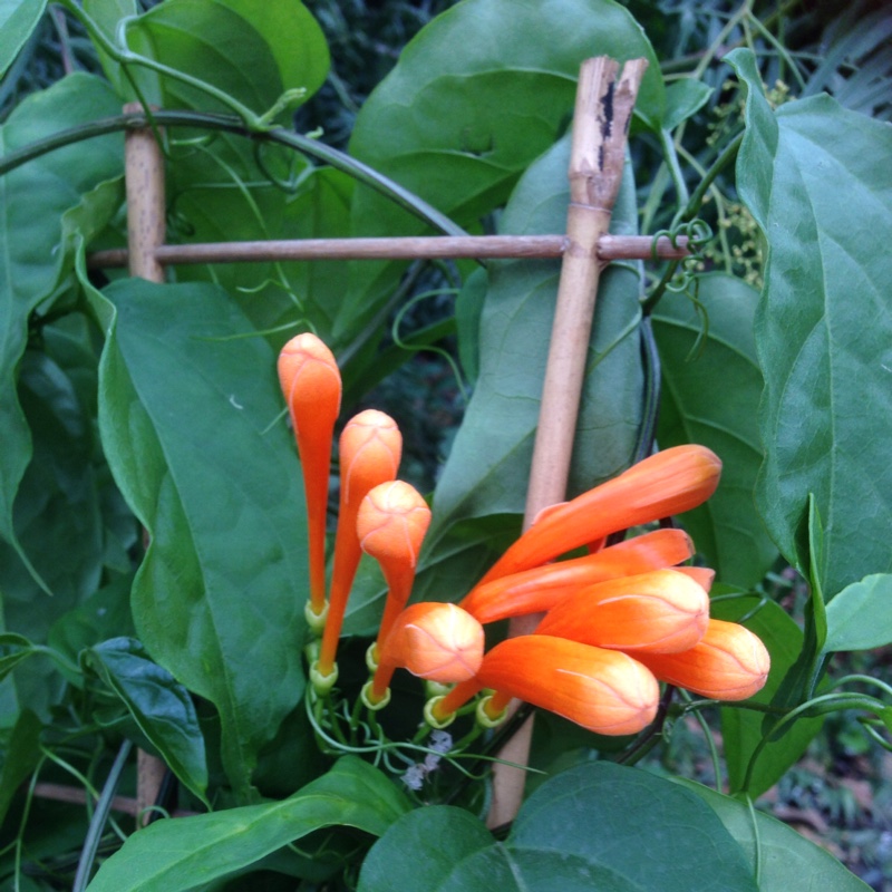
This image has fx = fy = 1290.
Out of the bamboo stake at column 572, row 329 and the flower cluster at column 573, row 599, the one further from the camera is the bamboo stake.
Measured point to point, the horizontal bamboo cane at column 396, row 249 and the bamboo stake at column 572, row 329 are 45 mm apart.
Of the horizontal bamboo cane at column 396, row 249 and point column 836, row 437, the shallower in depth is point column 836, row 437.
